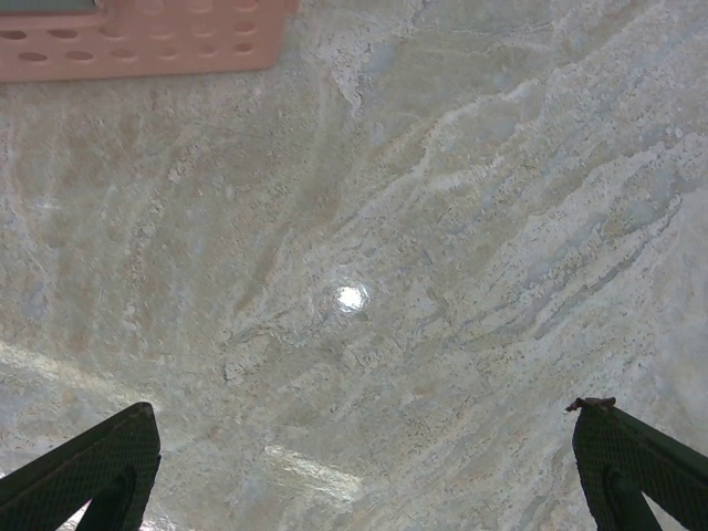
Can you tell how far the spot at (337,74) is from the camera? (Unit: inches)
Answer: 8.1 inches
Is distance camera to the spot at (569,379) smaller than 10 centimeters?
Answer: no
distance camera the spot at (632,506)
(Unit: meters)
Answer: 0.080 meters
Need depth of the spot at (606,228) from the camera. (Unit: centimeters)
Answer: 24.3 centimeters
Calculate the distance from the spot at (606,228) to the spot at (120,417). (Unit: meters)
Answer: 0.251 meters
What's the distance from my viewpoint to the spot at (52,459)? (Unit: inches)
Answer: 2.7 inches
